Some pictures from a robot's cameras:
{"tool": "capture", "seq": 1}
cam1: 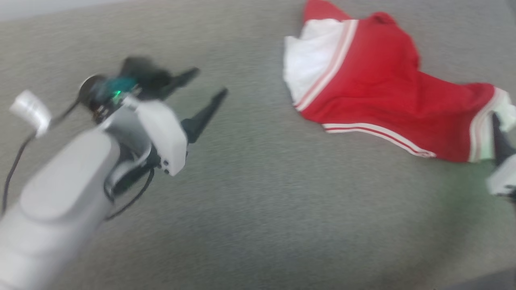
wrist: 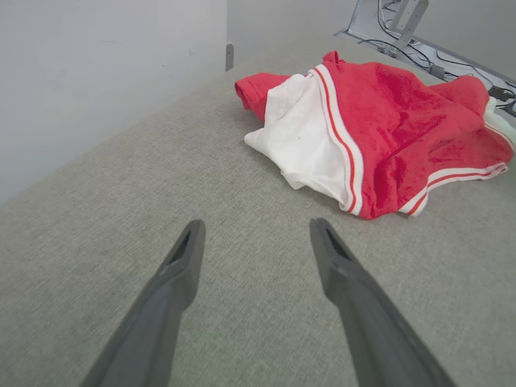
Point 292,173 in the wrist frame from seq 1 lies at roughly 252 millimetres from the camera.
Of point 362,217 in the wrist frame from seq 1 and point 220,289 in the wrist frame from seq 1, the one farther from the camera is point 362,217 in the wrist frame from seq 1.
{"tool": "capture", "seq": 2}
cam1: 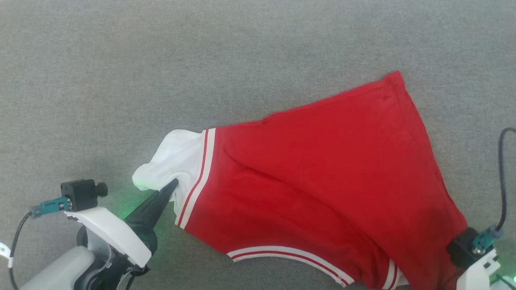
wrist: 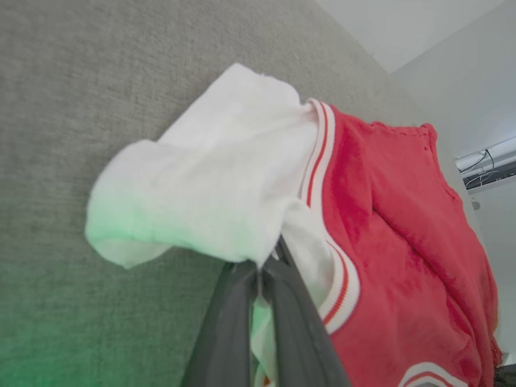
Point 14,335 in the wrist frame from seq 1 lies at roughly 156 millimetres from the camera.
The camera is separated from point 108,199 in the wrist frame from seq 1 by 235 millimetres.
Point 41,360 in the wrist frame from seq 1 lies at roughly 149 millimetres from the camera.
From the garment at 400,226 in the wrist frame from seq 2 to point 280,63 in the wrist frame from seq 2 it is 143 millimetres.
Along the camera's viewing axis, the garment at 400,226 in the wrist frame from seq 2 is 191 millimetres out.
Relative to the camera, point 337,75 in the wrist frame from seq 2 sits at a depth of 234 millimetres.
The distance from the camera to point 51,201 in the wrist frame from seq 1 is 228 millimetres.
